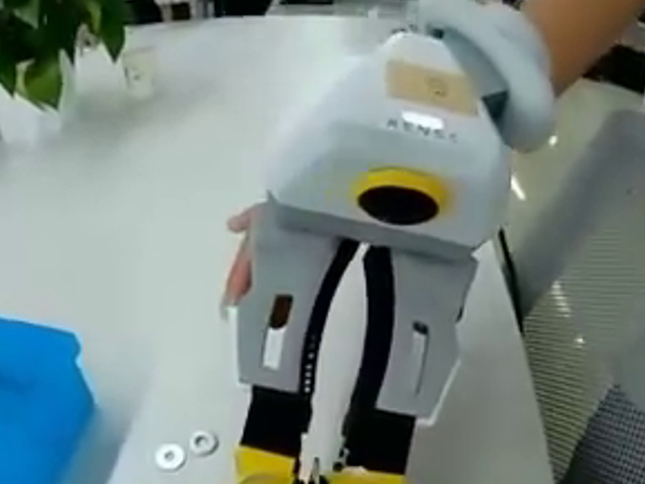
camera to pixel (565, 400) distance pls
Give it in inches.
11.0 inches
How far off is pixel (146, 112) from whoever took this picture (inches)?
26.7 inches
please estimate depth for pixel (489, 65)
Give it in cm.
12.9 centimeters
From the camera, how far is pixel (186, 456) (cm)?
22.4 centimeters
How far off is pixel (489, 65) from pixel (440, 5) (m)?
0.026 meters
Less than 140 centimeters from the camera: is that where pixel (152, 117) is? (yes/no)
Yes
